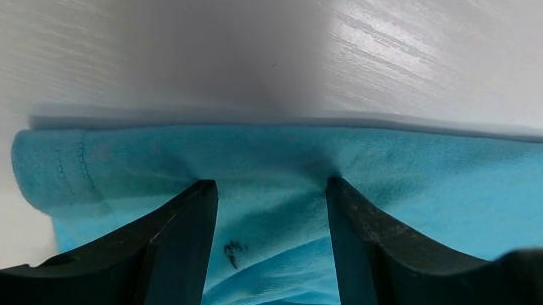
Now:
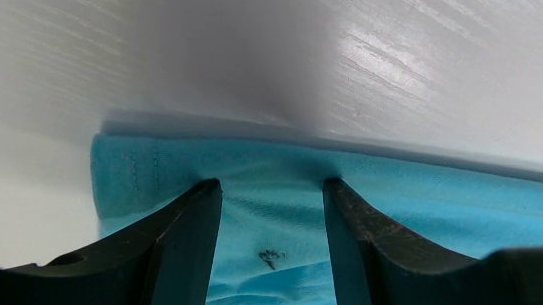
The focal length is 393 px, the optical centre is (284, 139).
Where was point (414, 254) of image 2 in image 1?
on the gripper
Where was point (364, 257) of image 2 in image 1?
on the gripper
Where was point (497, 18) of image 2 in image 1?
out of view
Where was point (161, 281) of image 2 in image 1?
on the gripper
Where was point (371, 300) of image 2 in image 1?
on the gripper
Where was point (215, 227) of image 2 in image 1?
on the gripper
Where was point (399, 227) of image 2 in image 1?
on the gripper
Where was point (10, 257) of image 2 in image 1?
out of view
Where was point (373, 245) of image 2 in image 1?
on the gripper
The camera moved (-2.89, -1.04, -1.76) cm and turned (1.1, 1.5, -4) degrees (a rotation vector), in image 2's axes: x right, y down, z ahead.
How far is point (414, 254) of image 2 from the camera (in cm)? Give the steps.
Same point in image 1: it moves with the camera, so can't triangulate
Estimated depth ≈ 7.3 cm
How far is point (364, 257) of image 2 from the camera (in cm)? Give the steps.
Same point in image 1: it moves with the camera, so can't triangulate
Estimated depth ≈ 7.4 cm
